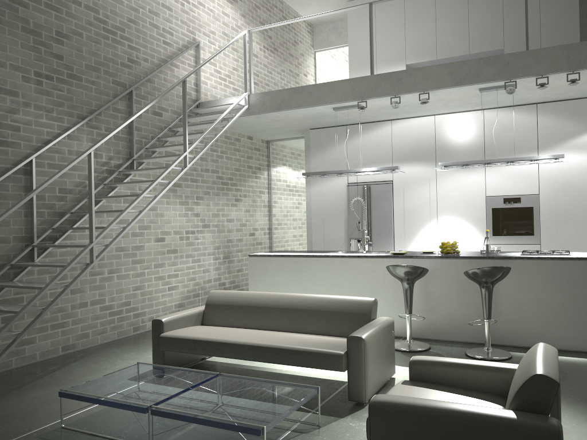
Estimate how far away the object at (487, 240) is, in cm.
616.0
